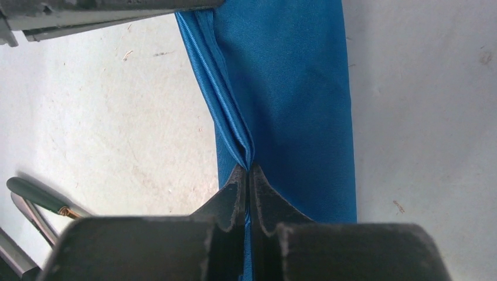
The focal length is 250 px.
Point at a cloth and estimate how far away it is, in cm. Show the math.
Location: (266, 48)
Endpoints: (212, 117), (350, 106)
Span in the image = √((350 - 212)² + (117 - 106)²) = 138 px
Physical span ≈ 7.2 cm
Depth = focal length · physical span / span in the image = 250 · 7.2 / 138 = 13.0 cm
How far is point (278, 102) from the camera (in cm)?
13.6
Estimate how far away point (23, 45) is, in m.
0.234
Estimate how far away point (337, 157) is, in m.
0.133
